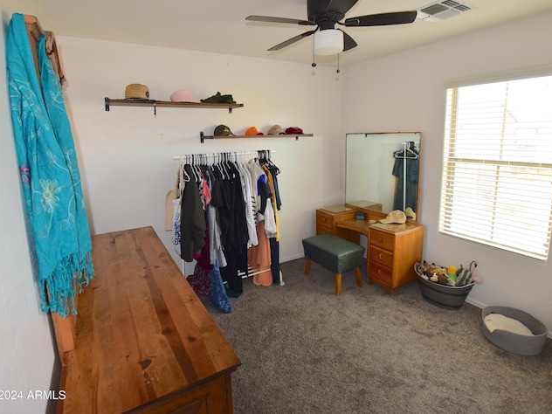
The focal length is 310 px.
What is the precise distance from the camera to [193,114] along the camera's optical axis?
10.4 feet

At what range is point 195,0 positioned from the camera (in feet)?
6.27

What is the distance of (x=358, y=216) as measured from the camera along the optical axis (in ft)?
12.7

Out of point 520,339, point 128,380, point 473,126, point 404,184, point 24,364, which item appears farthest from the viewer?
point 404,184

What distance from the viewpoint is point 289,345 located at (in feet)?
8.03

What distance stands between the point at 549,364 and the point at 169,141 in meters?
3.65

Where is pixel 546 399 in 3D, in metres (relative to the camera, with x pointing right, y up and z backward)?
(1.68, -1.20, -1.90)

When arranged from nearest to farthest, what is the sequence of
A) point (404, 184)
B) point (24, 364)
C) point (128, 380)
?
point (24, 364) < point (128, 380) < point (404, 184)

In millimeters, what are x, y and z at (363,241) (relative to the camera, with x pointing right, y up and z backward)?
(1173, -461, -4078)

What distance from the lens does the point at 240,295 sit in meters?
3.23

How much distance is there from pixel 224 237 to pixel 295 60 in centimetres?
225

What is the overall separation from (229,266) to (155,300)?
1.63m

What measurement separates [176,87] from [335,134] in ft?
7.05

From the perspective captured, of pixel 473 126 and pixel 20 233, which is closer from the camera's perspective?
pixel 20 233

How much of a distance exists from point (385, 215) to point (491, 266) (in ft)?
3.80

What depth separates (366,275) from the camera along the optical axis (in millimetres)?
3623

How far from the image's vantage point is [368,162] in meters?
3.83

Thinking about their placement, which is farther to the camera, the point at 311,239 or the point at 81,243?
the point at 311,239

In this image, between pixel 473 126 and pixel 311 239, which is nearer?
pixel 473 126

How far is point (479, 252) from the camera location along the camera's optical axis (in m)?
2.88

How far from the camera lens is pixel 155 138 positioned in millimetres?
3039

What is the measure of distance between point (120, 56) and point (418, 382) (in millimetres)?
3544

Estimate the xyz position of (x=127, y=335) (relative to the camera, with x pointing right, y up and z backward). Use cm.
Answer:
(-63, -55, -129)
